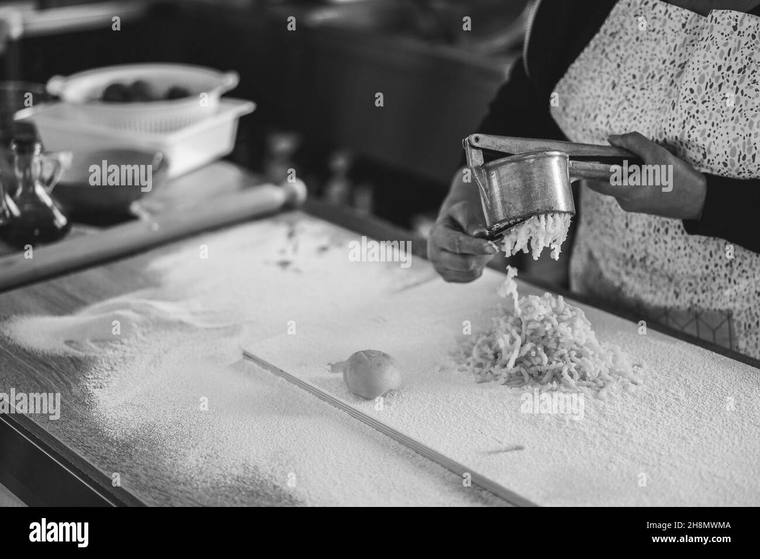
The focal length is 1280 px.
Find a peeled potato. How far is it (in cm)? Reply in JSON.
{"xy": [371, 373], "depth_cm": 125.8}
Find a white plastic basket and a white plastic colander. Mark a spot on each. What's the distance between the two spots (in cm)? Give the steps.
White plastic basket: at (169, 144), depth ≈ 175.7 cm
White plastic colander: at (144, 111), depth ≈ 175.4 cm
Difference in the image plane ≈ 5.5 cm
Depth difference = 175.7 - 175.4 = 0.3 cm
Distance = √(difference in the image plane² + depth difference²) = √(5.5² + 0.3²) = 5.5 cm
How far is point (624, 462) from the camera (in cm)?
117.9
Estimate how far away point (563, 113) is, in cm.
152.7
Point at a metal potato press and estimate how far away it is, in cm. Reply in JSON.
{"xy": [534, 175], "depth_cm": 122.6}
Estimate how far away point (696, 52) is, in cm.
140.5
